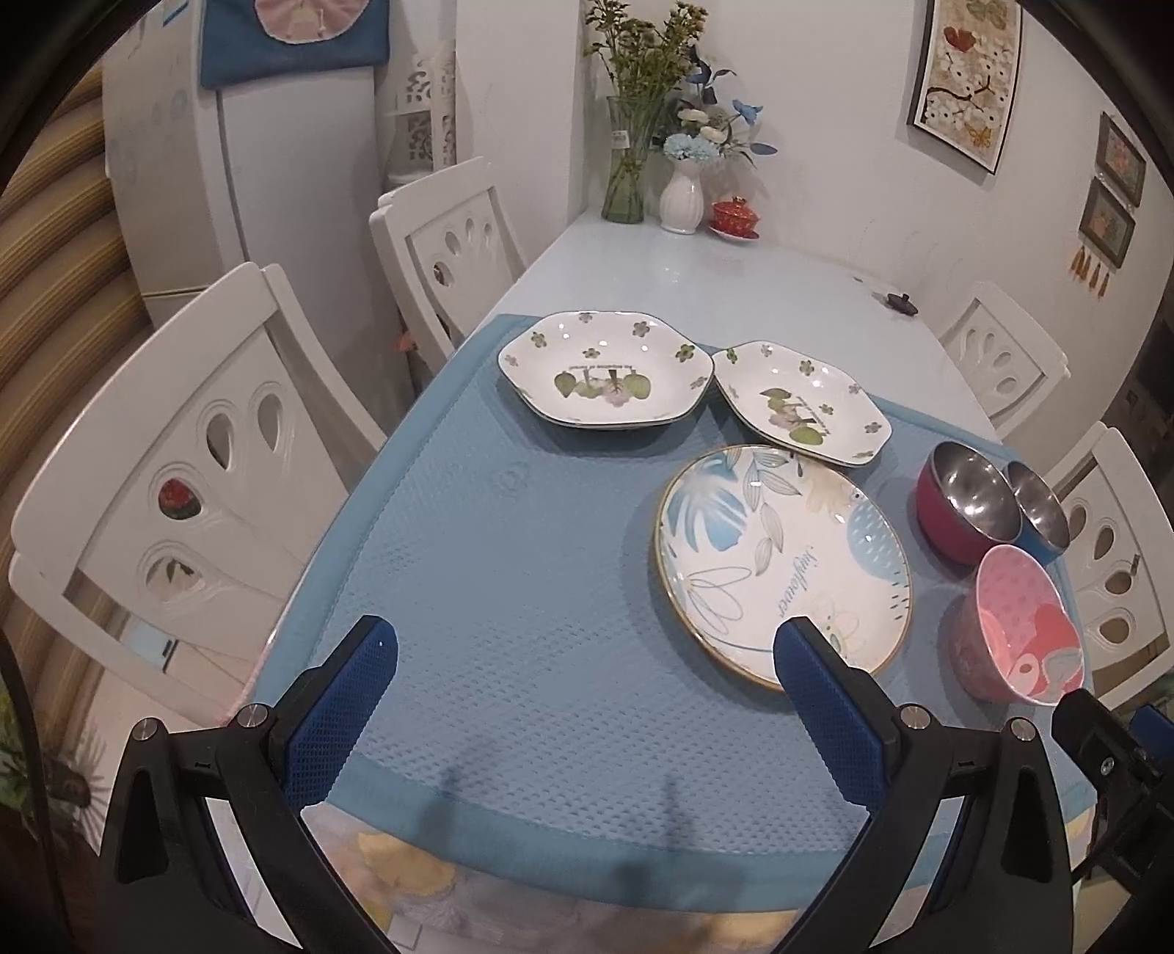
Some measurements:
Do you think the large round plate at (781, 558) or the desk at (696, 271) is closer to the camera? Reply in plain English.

Of the two, the large round plate at (781, 558) and the desk at (696, 271), the one nearest the camera is the large round plate.

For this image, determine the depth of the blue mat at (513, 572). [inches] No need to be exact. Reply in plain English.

The distance from the camera to the blue mat at (513, 572) is 11 inches.

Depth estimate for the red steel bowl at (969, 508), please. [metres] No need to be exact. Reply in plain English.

The red steel bowl at (969, 508) is at a depth of 0.31 metres.

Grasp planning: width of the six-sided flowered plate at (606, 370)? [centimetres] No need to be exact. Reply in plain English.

In reality, the six-sided flowered plate at (606, 370) is 19 centimetres wide.

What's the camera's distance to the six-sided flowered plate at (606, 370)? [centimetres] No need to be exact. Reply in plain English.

The six-sided flowered plate at (606, 370) appears at a camera distance of 43 centimetres.

